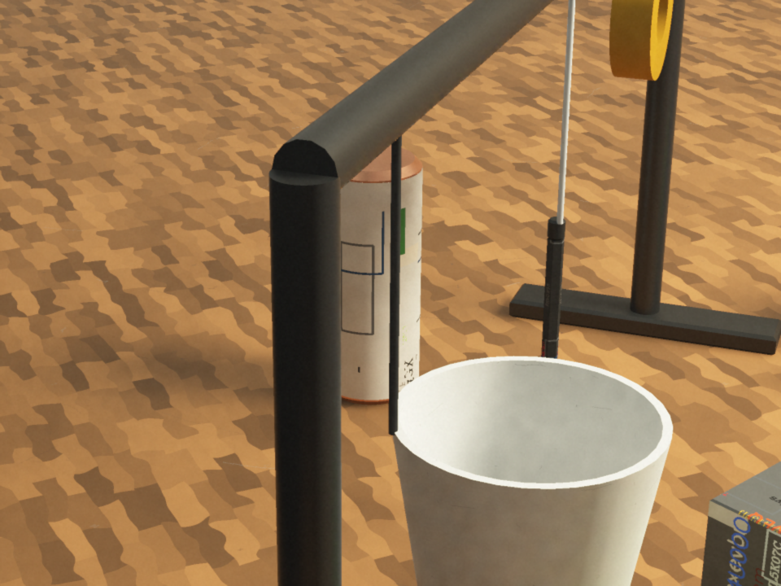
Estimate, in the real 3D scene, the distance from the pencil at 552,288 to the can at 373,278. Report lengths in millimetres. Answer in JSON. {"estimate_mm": 155}
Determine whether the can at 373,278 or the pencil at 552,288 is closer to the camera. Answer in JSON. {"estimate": "pencil"}
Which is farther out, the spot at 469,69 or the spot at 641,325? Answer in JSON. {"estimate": "spot at 641,325"}
